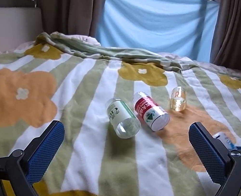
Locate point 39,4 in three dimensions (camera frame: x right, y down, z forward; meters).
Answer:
(-0.636, -0.691, 0.846)

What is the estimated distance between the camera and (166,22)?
3.609ft

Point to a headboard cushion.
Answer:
[4, 27]

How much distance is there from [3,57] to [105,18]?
83.3cm

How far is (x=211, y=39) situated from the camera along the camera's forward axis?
114.9 cm

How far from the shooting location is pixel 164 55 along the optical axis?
97.3 centimetres

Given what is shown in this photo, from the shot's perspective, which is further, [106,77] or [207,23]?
[207,23]

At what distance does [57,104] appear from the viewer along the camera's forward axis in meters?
0.444

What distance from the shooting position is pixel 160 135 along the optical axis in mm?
387

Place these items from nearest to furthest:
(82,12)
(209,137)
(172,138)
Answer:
(209,137) → (172,138) → (82,12)

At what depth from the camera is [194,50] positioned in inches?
48.73

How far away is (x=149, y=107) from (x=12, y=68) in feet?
1.820

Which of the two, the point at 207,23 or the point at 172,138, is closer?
the point at 172,138

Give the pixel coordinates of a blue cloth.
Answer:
(158, 19)

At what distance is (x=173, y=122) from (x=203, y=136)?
0.376 m

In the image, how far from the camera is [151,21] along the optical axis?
1.093 m

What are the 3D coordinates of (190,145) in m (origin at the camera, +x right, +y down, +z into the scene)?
(0.188, 0.134, 0.358)

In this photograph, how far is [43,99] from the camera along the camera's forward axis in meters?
0.439

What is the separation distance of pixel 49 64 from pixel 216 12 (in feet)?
4.670
